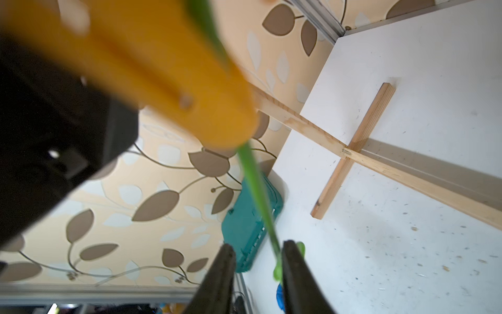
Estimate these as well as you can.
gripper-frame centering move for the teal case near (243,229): Left by 3.7 centimeters, down by 32.4 centimeters
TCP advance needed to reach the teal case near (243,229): 30.2 centimeters
